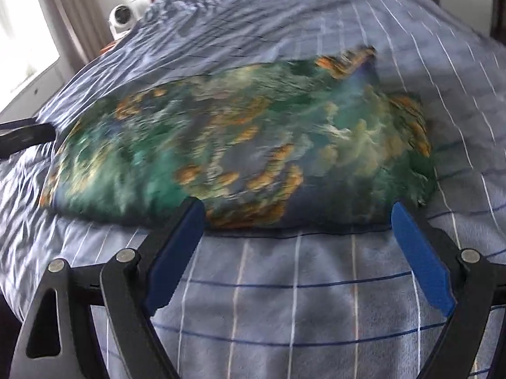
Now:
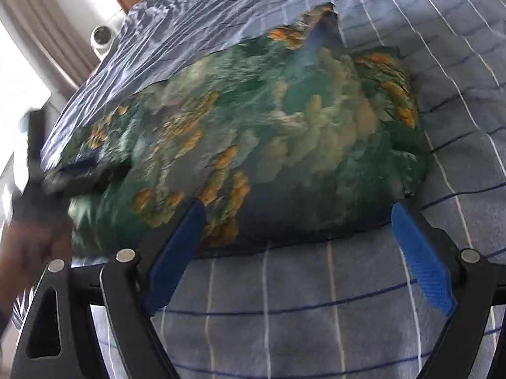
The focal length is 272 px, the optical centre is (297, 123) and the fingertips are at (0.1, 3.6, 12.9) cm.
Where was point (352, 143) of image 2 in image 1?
[385, 159]
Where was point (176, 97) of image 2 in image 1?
[223, 93]
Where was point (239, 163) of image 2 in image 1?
[296, 158]
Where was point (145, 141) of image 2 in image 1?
[189, 123]
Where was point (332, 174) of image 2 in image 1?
[369, 179]
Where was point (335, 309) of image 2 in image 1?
[355, 287]
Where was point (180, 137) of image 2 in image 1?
[234, 128]
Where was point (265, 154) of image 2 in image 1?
[320, 155]
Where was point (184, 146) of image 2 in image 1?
[240, 135]
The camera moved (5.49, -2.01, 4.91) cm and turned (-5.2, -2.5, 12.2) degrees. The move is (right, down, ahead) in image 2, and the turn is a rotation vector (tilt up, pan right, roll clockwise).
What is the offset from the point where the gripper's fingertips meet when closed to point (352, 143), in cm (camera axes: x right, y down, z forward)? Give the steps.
Same point in image 1: (385, 159)
Lens distortion: too large to triangulate
Depth ≈ 18.2 cm
Right of the camera = (x − centre x) × depth / focal length = (352 − 297) × 18.2 / 272 = 3.7 cm
Down from the camera = (y − centre y) × depth / focal length = (143 − 123) × 18.2 / 272 = 1.3 cm
From the fingertips = (right, down, depth) − fingertips = (3.7, 1.3, 18.2) − (0.1, 3.6, 12.9) = (3.6, -2.3, 5.3) cm
Between the fingers? no
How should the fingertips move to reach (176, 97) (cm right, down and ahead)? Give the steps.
Same point in image 1: (223, 93)
Lens distortion: too large to triangulate
Depth ≈ 31.0 cm
Right of the camera ≈ -14.9 cm
Down from the camera ≈ -3.2 cm
From the fingertips = (right, down, depth) − fingertips = (-14.9, -3.2, 31.0) − (0.1, 3.6, 12.9) = (-15.0, -6.8, 18.1) cm
Between the fingers? no
